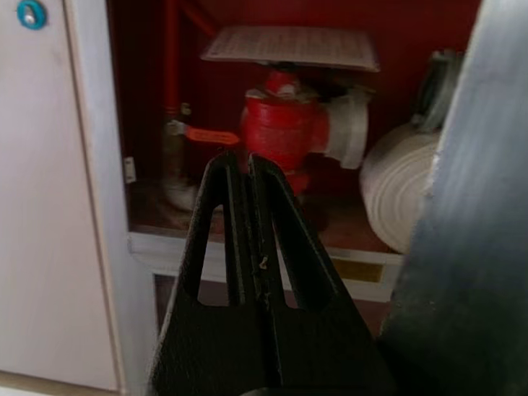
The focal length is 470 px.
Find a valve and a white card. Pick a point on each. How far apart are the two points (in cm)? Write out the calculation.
Valve: at (281, 128), depth ≈ 60.9 cm
White card: at (291, 47), depth ≈ 56.5 cm
Gap in the image plane ≈ 9.3 cm
Depth gap = 60.9 - 56.5 = 4.4 cm
Distance = √(gap in the image plane² + depth gap²) = √(9.3² + 4.4²) = 10.3 cm
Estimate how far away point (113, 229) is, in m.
0.691
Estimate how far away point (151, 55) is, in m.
0.675
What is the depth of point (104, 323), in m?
1.154
